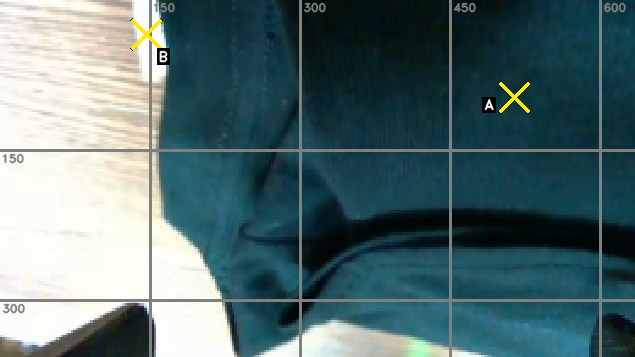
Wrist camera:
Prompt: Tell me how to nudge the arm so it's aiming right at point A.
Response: You'd go 3.1 cm to the right and 4.2 cm up.

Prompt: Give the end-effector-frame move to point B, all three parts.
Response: Head 5.6 cm to the left, 5.2 cm up and 4.5 cm forward.

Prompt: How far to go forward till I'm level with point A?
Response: It's 2.6 cm.

